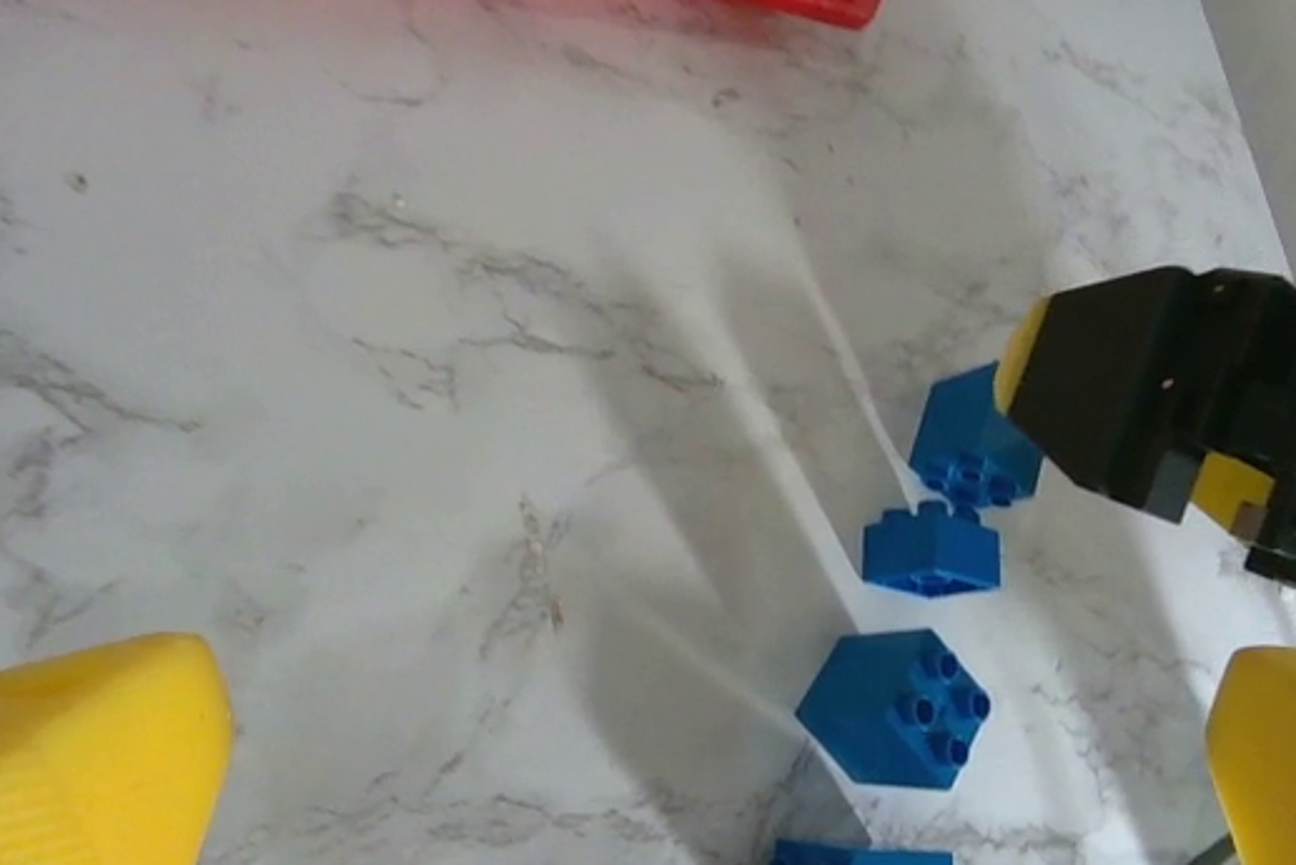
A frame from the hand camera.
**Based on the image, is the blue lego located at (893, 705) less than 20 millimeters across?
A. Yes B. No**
B

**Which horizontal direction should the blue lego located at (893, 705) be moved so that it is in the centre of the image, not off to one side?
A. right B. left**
B

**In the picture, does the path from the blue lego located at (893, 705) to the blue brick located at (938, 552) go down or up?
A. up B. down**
A

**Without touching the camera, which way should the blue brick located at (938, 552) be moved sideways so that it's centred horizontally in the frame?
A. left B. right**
A

